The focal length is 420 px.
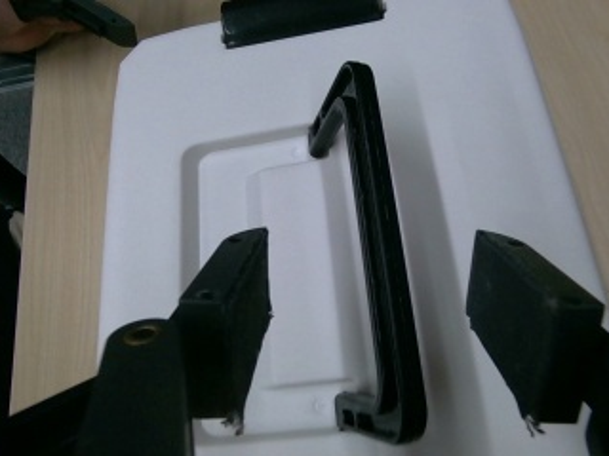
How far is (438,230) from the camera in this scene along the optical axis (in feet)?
0.464

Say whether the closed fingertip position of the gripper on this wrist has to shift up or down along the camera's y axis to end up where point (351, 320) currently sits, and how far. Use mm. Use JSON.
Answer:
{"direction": "down", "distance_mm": 25}

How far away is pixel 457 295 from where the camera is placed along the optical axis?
128 mm

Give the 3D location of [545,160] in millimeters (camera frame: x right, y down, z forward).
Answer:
(85, -24, 141)

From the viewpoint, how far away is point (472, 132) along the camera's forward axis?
0.149 m

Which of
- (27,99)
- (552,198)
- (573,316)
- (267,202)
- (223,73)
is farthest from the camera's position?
(27,99)

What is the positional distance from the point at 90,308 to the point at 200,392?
0.286 meters

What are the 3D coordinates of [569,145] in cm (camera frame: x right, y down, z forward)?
(19.0, -5.9, 28.4)

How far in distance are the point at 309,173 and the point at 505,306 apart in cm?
9.6

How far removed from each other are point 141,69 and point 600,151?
296 mm

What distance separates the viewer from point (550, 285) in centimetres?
6.9

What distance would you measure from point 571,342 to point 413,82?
12.2 cm

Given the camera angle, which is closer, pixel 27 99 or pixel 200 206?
pixel 200 206

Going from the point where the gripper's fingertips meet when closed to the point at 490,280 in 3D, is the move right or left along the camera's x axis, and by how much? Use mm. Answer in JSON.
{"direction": "right", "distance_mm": 24}

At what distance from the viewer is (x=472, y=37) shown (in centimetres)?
16.1

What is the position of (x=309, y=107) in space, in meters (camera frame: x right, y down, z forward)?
(0.002, -0.049, 0.168)

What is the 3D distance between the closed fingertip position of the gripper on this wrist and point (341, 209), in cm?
4.3

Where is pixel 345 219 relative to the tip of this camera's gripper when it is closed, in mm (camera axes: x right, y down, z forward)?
(0, -10, 39)

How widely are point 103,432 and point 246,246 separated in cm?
4.7

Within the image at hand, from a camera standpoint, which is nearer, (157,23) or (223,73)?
(223,73)

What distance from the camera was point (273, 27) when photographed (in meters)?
0.181

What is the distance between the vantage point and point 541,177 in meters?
0.139

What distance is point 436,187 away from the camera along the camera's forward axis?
14.6cm

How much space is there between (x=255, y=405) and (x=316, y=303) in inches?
1.52

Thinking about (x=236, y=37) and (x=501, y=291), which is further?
(x=236, y=37)

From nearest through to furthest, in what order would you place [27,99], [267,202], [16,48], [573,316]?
[573,316] → [267,202] → [16,48] → [27,99]

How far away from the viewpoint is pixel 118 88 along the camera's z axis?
189 mm
